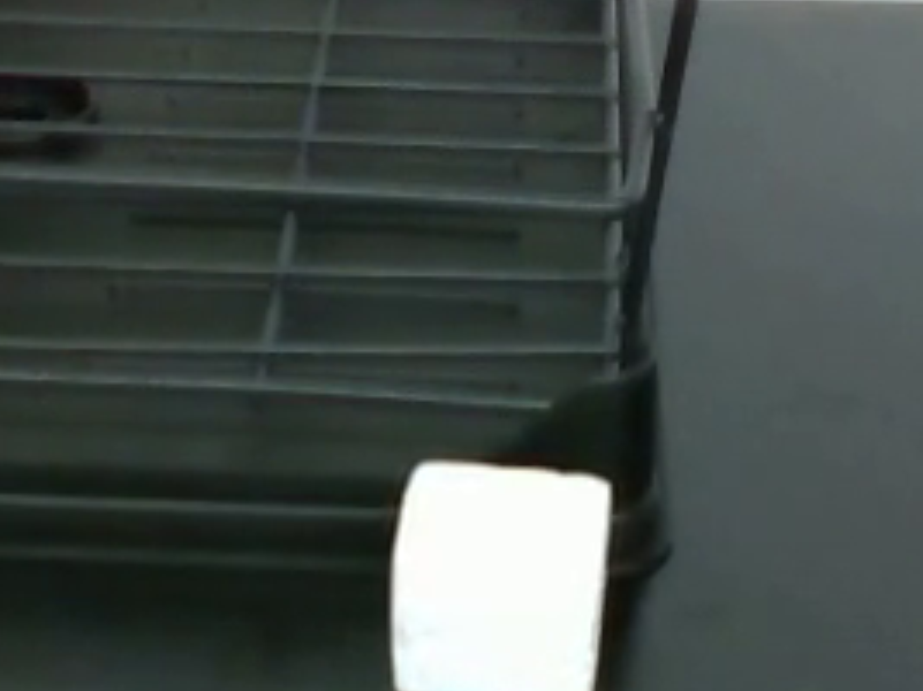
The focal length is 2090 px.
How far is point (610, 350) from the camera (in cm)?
41.4
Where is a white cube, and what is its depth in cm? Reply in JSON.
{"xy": [499, 544], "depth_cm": 35.7}
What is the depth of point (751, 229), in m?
0.505
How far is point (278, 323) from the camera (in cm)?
43.8
